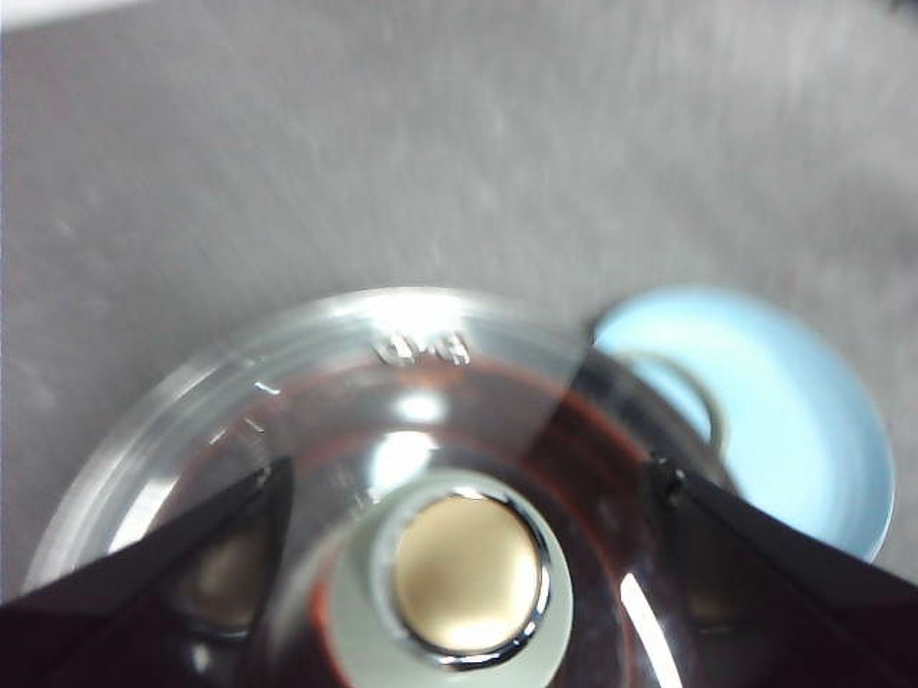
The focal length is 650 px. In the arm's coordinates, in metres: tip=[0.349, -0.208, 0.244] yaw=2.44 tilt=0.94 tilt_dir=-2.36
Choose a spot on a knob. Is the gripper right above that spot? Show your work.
Knob: at (466, 575)
Going straight down, the gripper lands at: (452, 532)
Error right in the image ≈ 0.003 m
Error up in the image ≈ -0.010 m
Image right, in the arm's axes = (cos(yaw), sin(yaw)) = (cos(2.44), sin(2.44)) = (-0.764, 0.645)
Image up, in the arm's axes = (-sin(yaw), cos(yaw)) = (-0.645, -0.764)
Move = error right × image right + error up × image up = 0.003 × (-0.764, 0.645) + (-0.010) × (-0.645, -0.764) = (0.004, 0.010) m
Target = tip + move = (0.349, -0.208) + (0.004, 0.010) = (0.353, -0.198) m
Length of the move = √(0.004² + 0.010²) = 0.011 m
Lined up (within 0.02 m)? 0.011 < 0.02, so yes
